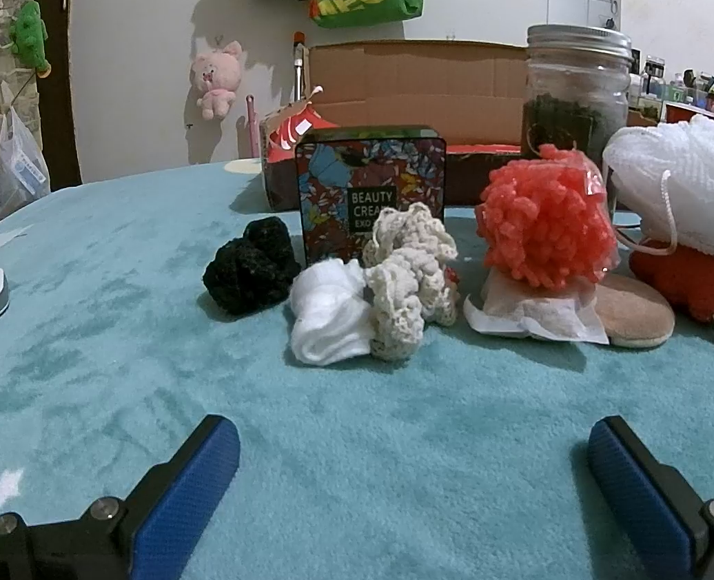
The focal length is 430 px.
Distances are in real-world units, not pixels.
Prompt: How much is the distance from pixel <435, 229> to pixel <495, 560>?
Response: Estimated: 11.3cm.

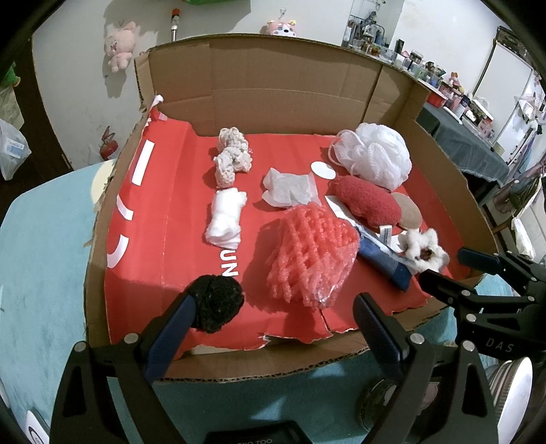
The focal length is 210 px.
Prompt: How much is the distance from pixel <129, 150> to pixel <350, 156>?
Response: Estimated: 22.3cm.

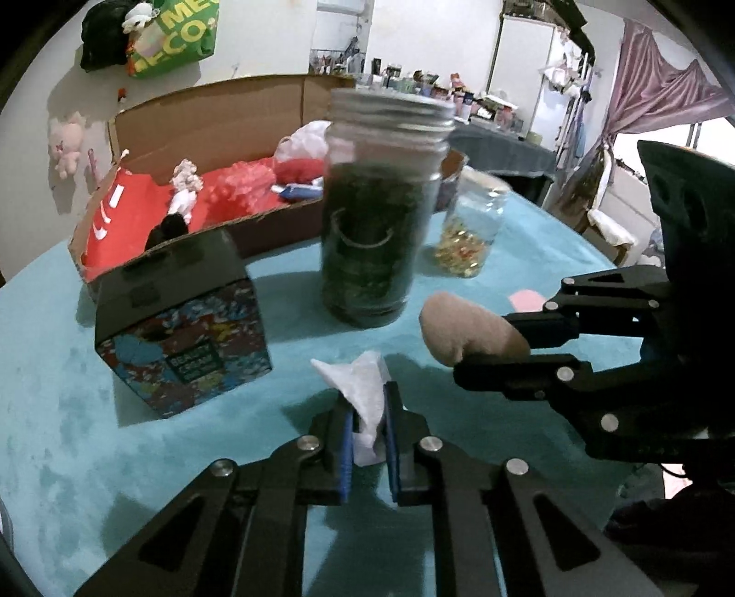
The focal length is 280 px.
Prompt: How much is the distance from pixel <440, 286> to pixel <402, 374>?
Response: Estimated: 8.4cm.

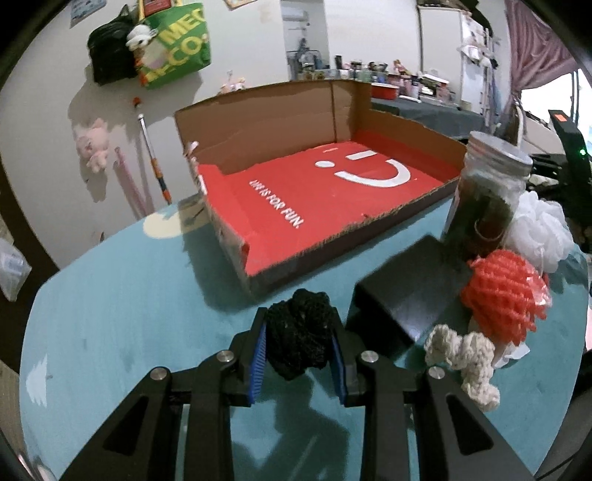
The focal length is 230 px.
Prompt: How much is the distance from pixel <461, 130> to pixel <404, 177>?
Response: Estimated: 119.5cm.

